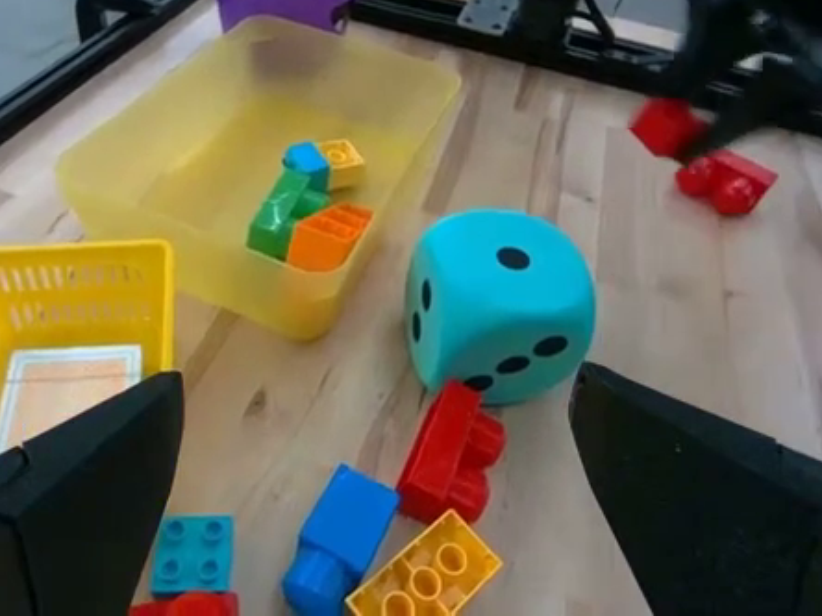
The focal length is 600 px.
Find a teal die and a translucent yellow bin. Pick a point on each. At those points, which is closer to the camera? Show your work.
Teal die: pixel (500, 283), depth ≈ 29.0 cm
Translucent yellow bin: pixel (167, 178), depth ≈ 45.0 cm
Comparison: 29.0 < 45.0
Closer: teal die
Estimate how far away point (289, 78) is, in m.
0.523
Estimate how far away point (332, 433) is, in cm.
31.7
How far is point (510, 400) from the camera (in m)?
0.328
